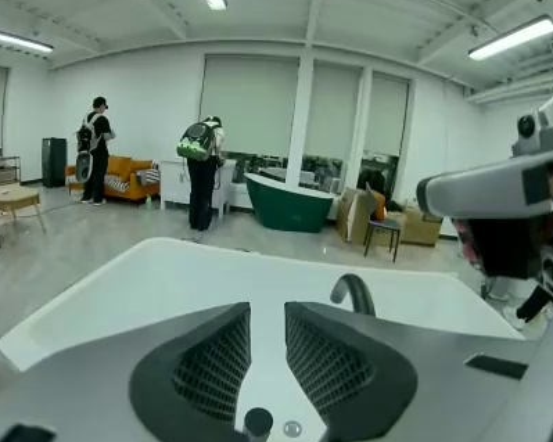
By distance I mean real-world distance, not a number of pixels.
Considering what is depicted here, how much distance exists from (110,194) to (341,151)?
3.655 meters

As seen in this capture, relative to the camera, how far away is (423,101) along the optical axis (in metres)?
2.645

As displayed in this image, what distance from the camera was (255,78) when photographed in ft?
9.021

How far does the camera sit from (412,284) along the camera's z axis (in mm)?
846

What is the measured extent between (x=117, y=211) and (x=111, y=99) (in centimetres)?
216.1

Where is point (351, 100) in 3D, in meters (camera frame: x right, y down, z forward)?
(1.177, -1.841, 2.840)

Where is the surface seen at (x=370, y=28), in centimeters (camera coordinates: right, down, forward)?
(126.7, -246.4, 195.7)

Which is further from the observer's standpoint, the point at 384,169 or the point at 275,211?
the point at 384,169

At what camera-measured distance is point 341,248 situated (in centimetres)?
239.8

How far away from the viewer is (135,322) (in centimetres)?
67.1

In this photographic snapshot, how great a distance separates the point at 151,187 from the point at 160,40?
2.337 meters

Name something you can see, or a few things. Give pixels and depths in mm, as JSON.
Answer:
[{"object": "black curved spout", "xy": [359, 293], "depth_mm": 220}, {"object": "green tub", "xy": [298, 200], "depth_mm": 2518}]

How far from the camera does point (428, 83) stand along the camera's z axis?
8.344 feet

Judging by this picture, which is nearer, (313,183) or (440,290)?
(440,290)

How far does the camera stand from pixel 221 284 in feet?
2.895

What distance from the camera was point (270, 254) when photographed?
2.062m

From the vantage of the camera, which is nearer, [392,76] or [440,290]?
[440,290]

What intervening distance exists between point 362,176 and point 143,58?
164.72 inches
